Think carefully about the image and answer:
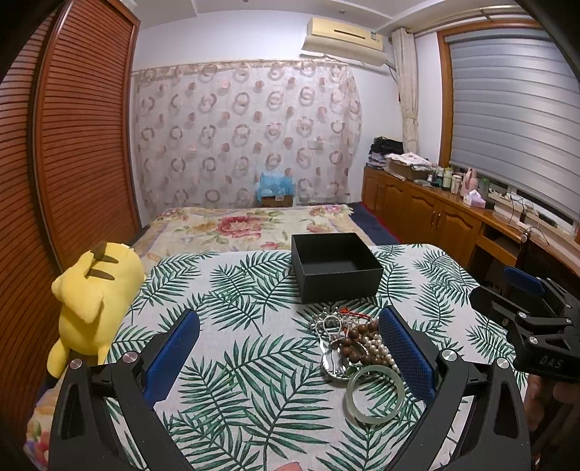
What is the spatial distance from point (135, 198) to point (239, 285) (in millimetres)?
1205

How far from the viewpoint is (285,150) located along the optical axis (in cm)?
206.5

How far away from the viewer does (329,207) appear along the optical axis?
1592mm

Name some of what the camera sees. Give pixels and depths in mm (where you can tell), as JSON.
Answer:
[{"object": "pale green bangle", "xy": [375, 394]}, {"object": "floral cover", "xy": [249, 226], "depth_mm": 1287}, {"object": "yellow plush toy", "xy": [92, 297]}]

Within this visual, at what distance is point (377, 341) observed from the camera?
0.246 m

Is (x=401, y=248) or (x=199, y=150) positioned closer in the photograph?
(x=401, y=248)

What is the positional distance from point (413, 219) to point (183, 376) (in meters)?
1.833

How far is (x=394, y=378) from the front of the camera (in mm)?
207

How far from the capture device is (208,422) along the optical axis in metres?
0.164

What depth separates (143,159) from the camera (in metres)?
1.757

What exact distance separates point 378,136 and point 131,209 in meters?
2.413

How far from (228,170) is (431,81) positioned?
225.2 centimetres

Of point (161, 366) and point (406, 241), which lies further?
point (406, 241)

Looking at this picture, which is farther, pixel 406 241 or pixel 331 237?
pixel 406 241

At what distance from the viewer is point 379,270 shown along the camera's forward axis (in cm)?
31.8

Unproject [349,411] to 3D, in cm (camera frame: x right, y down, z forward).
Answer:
(6.2, 16.9, 17.7)

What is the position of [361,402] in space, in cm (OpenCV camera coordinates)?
(7.8, 17.1, 19.0)

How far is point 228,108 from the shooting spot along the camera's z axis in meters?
1.749
